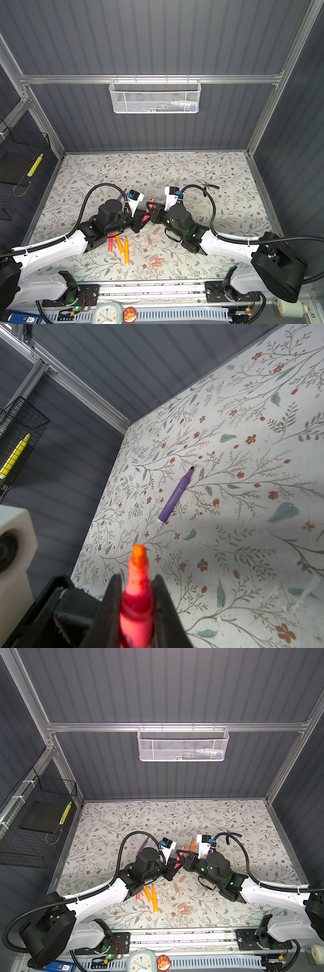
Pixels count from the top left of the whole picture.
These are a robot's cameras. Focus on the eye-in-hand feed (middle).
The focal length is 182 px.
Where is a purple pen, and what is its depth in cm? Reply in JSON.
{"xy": [176, 495], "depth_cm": 35.7}
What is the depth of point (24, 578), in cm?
12.1
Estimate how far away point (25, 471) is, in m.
0.587
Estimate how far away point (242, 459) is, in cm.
28.9
